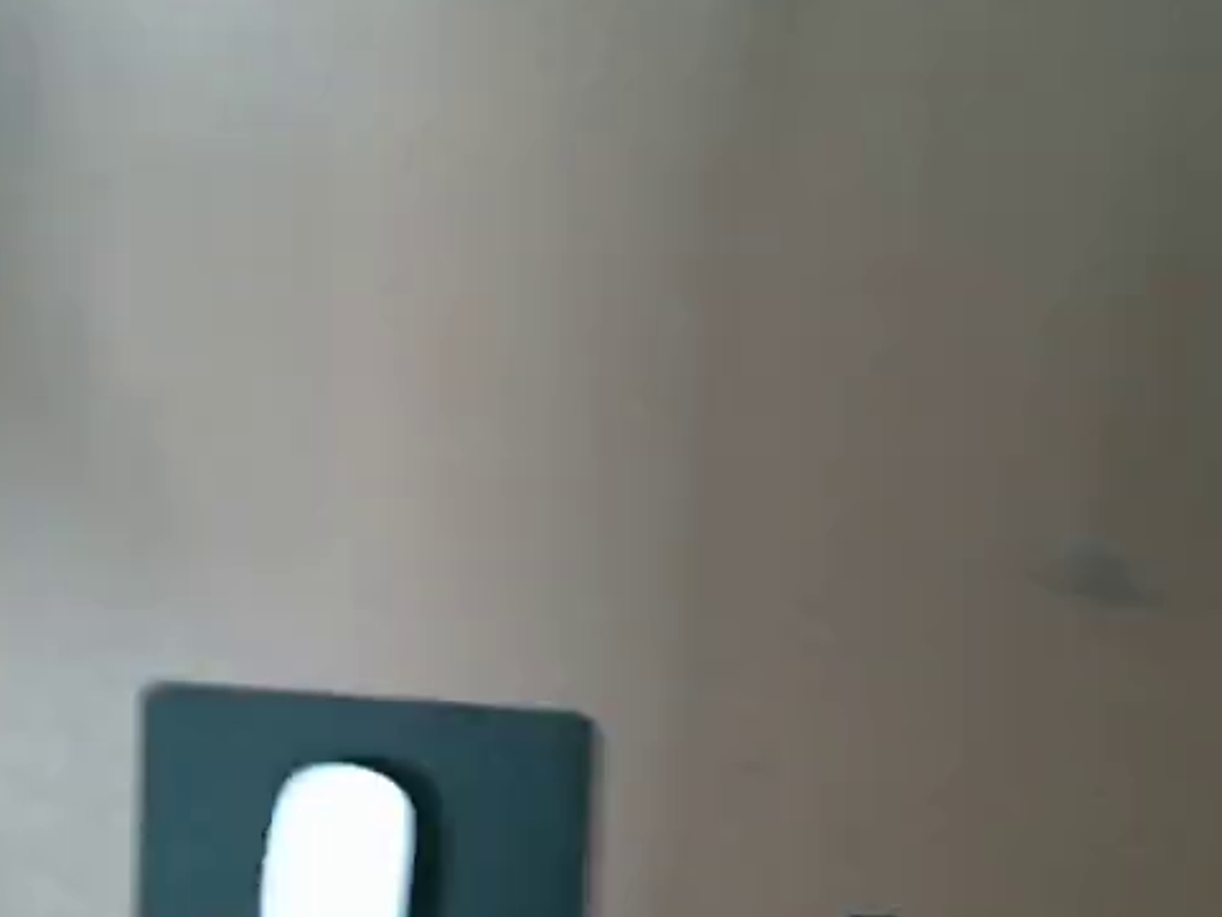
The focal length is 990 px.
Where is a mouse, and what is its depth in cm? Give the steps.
Position in the image: (344, 890)
Edges: (259, 887), (411, 900)
Span in the image = sqrt((411 - 259)**2 + (900 - 887)**2) = 153 px
Physical span ~ 6.8 cm
Distance = focal length * physical span / span in the image = 990 * 6.8 / 153 = 44.0 cm
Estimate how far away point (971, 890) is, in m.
0.417
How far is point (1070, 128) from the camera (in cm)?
40.2
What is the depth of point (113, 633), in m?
0.442
